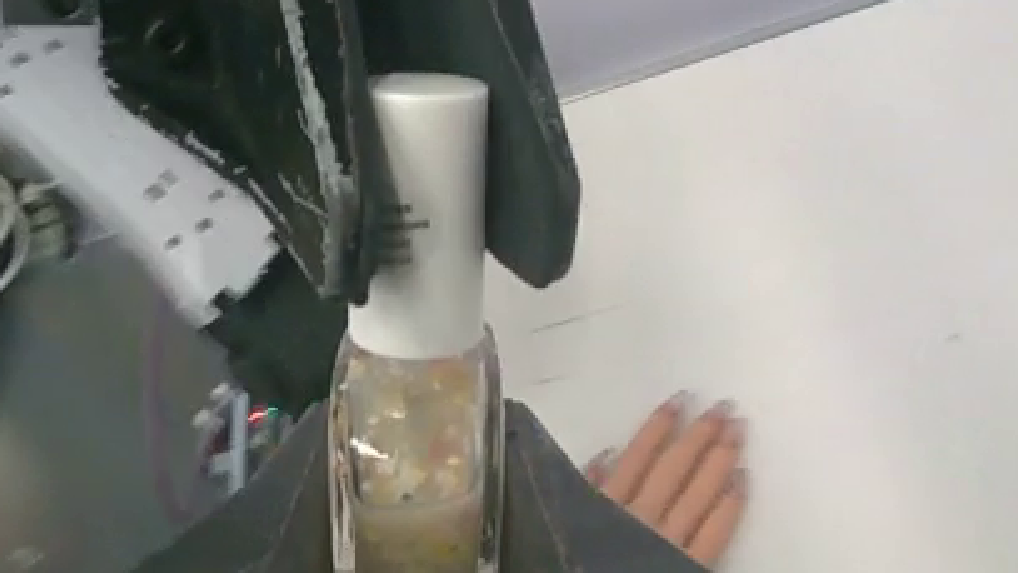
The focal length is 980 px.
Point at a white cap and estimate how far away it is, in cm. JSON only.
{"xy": [423, 304], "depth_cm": 11.0}
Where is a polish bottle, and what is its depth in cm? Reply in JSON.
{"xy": [418, 416], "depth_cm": 11.3}
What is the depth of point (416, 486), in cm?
11.4
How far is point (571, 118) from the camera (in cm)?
73.7
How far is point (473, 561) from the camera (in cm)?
12.0
